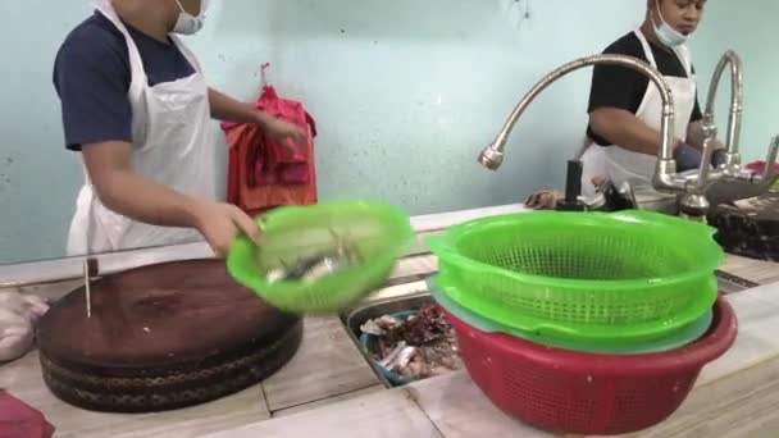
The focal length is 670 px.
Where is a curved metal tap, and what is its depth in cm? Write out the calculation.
Position in the image: (624, 60)
Opposite edges: (483, 150), (670, 91)
Size in pixels = √((670 − 483)² + (150 − 91)²) = 196 px
Actual size ≈ 32.1 cm
Distance from the camera = focal length × actual size / size in pixels = 670 × 32.1 / 196 = 109.7 cm
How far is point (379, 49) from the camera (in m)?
2.449
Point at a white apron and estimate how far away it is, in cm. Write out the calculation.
Position in the image: (652, 118)
Opposite edges: (593, 190), (689, 56)
Size in pixels = √((689 − 593)² + (190 − 56)²) = 165 px
Actual size ≈ 51.6 cm
Distance from the camera = focal length × actual size / size in pixels = 670 × 51.6 / 165 = 209.5 cm
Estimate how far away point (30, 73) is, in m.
1.987
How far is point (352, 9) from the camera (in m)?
2.352
